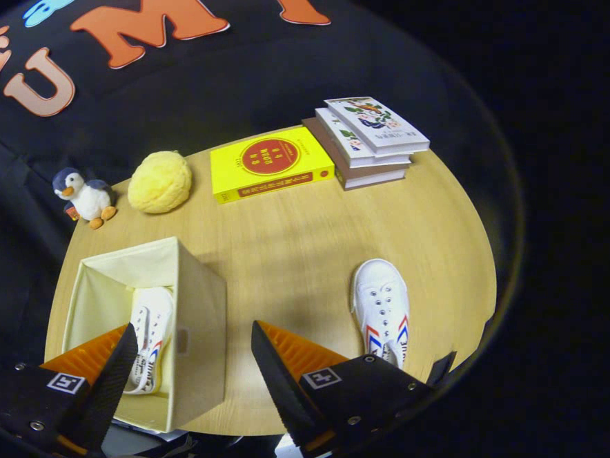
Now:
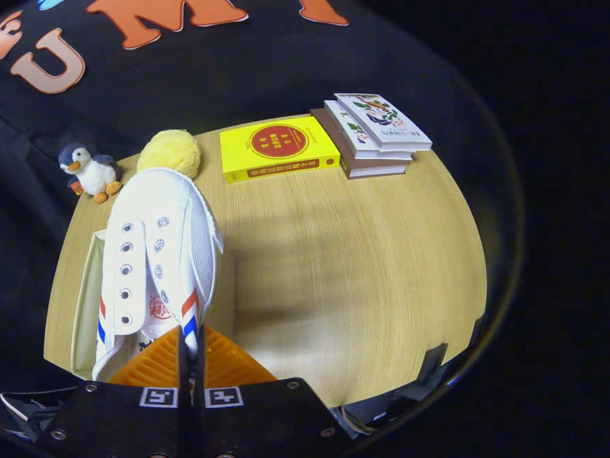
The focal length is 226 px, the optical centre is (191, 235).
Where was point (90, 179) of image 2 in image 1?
[84, 205]
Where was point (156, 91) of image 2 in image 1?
[146, 112]
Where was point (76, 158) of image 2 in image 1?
[69, 183]
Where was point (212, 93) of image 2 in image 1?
[201, 111]
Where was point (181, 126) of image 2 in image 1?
[173, 146]
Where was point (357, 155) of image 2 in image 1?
[352, 163]
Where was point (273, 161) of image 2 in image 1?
[265, 178]
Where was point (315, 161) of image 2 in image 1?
[308, 174]
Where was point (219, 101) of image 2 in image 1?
[208, 118]
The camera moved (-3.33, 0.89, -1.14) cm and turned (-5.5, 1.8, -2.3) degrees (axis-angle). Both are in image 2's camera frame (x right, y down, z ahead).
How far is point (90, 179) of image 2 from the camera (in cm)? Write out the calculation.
Match in image 1: (84, 205)
Lens distortion: too large to triangulate
Depth by eye ≈ 61.6 cm
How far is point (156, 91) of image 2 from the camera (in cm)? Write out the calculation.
Match in image 1: (146, 112)
Lens distortion: too large to triangulate
Depth by eye ≈ 58.4 cm
